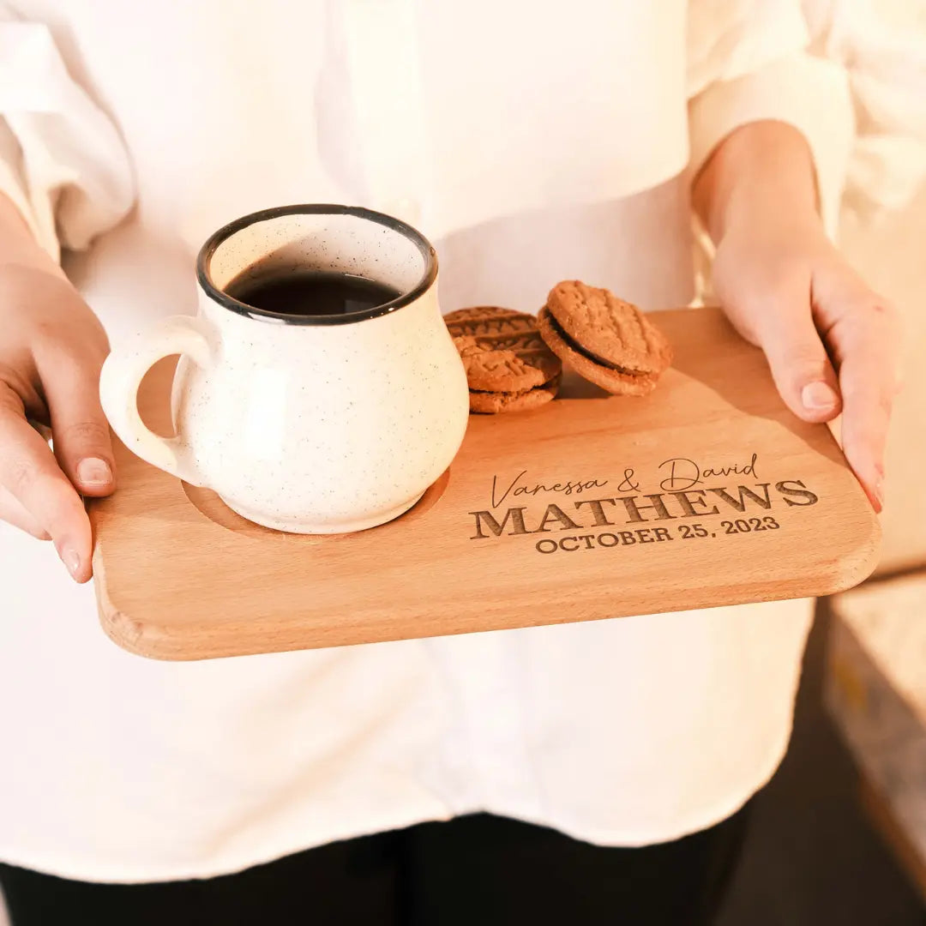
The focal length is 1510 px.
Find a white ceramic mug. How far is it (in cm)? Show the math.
Location: (305, 378)
Endpoints: (117, 433), (447, 336)
Size in the image = sqrt((447 - 117)^2 + (433 - 336)^2) = 344 px
Actual size ≈ 11.4 cm
Depth = focal length * actual size / size in the image = 1510 * 11.4 / 344 = 50.0 cm
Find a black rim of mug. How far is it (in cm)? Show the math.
Location: (315, 210)
Endpoints: (196, 266), (435, 262)
Size in the image = sqrt((435 - 196)^2 + (266 - 262)^2) = 239 px
Actual size ≈ 7.9 cm
Depth = focal length * actual size / size in the image = 1510 * 7.9 / 239 = 49.9 cm
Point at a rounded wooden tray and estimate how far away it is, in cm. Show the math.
Location: (512, 520)
Endpoints: (101, 587), (845, 471)
Size in the image = sqrt((845 - 101)^2 + (587 - 471)^2) = 753 px
Actual size ≈ 26.5 cm
Depth = focal length * actual size / size in the image = 1510 * 26.5 / 753 = 53.1 cm
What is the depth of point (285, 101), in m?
0.636
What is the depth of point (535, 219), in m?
0.692
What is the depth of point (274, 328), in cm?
48.1
